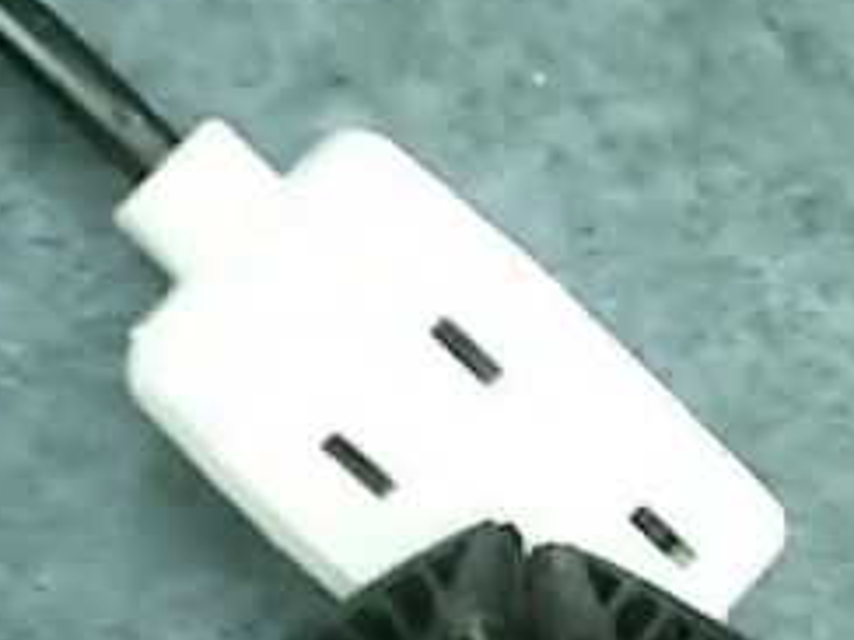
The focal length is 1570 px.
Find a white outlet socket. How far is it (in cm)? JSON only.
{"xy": [407, 361], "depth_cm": 12.6}
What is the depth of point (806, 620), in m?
0.152
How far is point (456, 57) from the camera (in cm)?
13.1
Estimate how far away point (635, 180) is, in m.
0.135
